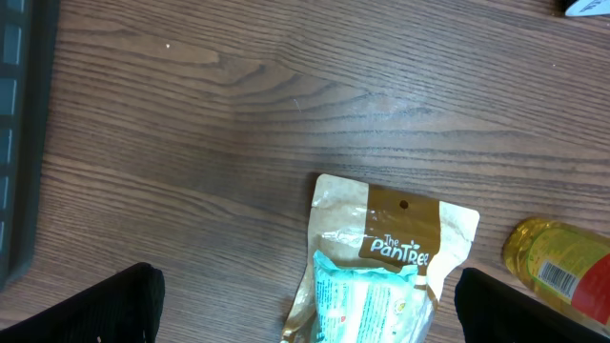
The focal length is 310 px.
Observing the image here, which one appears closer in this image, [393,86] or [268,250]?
[393,86]

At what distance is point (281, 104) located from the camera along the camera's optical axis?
0.873 ft

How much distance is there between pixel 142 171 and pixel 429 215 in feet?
0.83

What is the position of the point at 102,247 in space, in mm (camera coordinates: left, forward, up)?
(191, 289, -71)

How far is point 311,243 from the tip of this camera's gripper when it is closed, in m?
0.16

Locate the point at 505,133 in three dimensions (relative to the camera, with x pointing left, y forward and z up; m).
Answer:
(-0.173, 0.267, 0.033)

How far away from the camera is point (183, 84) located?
10.43 inches

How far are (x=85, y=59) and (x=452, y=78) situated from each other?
31.3 centimetres

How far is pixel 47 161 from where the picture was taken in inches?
10.90

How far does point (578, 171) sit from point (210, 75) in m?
0.33

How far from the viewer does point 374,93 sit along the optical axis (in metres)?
0.26

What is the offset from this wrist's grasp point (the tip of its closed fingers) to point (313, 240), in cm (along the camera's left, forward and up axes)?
(-0.7, 15.7, -2.2)

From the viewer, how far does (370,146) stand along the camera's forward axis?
27.0cm

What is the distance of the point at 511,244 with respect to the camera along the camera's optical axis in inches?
10.77

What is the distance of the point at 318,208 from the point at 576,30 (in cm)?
25.8

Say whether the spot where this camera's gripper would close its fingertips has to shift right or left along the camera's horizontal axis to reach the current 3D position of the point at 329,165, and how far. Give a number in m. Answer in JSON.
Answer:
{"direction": "right", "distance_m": 0.021}

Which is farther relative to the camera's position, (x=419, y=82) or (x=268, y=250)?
(x=268, y=250)

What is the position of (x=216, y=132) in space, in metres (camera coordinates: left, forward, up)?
(0.078, 0.271, 0.034)

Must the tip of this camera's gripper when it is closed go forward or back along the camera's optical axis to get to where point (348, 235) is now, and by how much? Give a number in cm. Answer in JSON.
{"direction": "forward", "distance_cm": 14.7}

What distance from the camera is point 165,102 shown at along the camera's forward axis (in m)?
0.27

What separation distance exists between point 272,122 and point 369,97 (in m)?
0.09

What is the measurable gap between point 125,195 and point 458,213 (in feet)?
0.99

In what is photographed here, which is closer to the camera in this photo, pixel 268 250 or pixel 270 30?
pixel 270 30

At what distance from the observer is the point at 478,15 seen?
253 mm

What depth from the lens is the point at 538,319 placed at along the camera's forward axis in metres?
0.06
